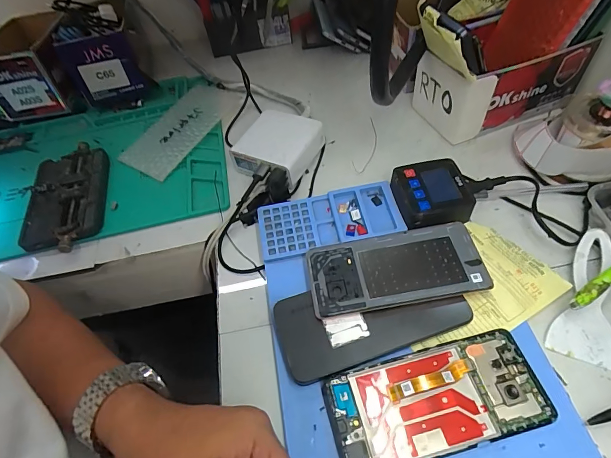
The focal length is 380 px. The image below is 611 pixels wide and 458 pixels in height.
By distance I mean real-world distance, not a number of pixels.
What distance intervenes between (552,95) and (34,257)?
2.156ft

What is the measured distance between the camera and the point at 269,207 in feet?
1.370

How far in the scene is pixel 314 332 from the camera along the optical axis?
0.325 metres

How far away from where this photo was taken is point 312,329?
32.6 centimetres

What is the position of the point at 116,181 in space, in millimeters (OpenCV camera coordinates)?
(-248, -62, 493)

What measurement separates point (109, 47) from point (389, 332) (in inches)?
21.42

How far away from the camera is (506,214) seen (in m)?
0.408

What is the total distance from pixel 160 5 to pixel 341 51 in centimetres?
35.7

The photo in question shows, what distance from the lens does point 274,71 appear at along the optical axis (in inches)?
26.04

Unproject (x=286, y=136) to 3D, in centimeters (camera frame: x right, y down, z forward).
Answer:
(-2.2, -11.1, 44.8)

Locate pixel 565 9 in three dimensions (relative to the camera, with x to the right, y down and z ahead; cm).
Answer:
(27.3, -23.1, 39.4)

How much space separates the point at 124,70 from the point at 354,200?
1.352 ft

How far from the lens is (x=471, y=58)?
1.252 ft

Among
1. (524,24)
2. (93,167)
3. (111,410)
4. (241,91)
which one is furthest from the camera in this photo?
(241,91)

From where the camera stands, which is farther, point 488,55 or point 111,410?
point 488,55

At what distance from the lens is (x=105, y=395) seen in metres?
0.268

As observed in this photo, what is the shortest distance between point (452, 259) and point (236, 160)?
10.96 inches

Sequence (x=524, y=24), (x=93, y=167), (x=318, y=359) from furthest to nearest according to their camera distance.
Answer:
1. (x=93, y=167)
2. (x=524, y=24)
3. (x=318, y=359)

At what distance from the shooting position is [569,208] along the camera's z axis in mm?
421

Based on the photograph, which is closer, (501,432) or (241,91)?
(501,432)

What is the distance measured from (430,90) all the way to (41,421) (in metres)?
0.508

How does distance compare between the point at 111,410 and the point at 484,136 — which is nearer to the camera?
the point at 111,410

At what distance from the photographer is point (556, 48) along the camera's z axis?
414 millimetres
